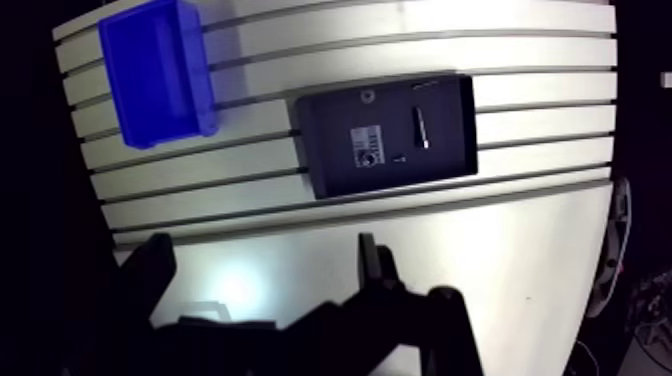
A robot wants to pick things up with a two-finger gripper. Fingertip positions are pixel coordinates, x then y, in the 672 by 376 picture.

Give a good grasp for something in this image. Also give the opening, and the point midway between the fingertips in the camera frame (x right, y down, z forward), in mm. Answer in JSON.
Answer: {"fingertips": [[403, 136], [436, 119]], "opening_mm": 48, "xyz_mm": [109, -87, 461]}

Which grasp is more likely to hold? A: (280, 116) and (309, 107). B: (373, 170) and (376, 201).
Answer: B

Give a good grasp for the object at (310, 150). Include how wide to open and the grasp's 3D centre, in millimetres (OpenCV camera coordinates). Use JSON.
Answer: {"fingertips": [[381, 72], [385, 95]], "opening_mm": 28, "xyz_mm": [61, -135, 440]}

